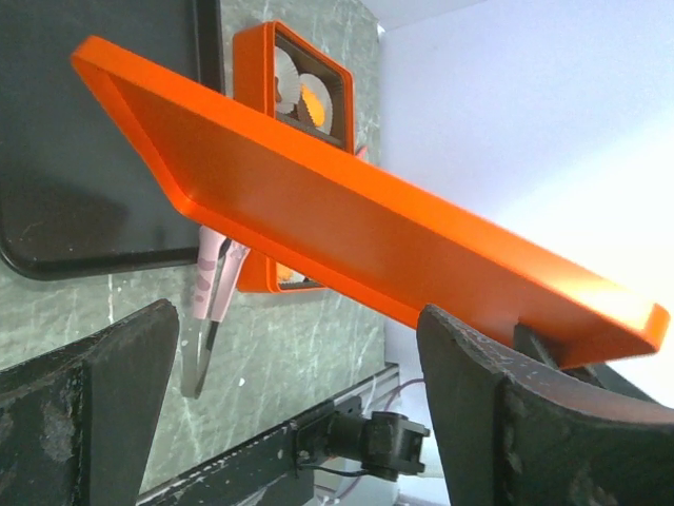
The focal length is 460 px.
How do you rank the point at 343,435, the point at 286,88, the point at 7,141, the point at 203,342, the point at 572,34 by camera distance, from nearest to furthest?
the point at 7,141, the point at 203,342, the point at 286,88, the point at 343,435, the point at 572,34

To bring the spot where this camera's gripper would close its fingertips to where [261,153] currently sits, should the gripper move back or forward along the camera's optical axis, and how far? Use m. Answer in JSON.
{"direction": "forward", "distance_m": 0.072}

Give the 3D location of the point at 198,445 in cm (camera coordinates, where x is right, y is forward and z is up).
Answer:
(-14.9, 47.8, -20.7)

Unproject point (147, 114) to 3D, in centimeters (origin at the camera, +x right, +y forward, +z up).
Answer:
(-10.7, 25.0, 7.8)

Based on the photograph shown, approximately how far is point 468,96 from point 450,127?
0.211 feet

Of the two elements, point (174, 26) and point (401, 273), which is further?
point (174, 26)

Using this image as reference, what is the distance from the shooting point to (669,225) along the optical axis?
737mm

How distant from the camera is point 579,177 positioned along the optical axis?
0.798 m

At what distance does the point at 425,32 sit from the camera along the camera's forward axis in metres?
0.937

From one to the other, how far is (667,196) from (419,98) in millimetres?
466

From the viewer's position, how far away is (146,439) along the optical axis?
4.77 inches

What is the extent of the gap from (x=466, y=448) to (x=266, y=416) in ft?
1.714

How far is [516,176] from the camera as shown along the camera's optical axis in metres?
0.848

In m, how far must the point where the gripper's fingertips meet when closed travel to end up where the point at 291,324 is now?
0.496

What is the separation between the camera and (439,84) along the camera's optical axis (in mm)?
921

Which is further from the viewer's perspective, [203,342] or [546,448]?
[203,342]

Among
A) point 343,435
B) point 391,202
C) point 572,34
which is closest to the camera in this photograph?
point 391,202

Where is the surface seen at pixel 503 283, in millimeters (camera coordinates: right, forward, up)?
(80, 223, -15)

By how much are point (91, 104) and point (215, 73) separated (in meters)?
0.150

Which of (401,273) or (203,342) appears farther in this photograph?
(203,342)

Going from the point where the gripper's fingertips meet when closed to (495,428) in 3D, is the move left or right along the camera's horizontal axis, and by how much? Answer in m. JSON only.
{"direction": "right", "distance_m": 0.043}

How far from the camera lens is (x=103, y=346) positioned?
98 mm

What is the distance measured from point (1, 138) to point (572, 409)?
39.2 centimetres

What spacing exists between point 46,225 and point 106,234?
0.172 feet

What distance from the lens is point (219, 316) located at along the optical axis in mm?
491

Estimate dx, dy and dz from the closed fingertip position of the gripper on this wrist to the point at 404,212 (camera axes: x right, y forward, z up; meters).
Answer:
(0.044, 0.054, 0.036)

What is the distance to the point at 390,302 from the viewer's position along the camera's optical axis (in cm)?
34.1
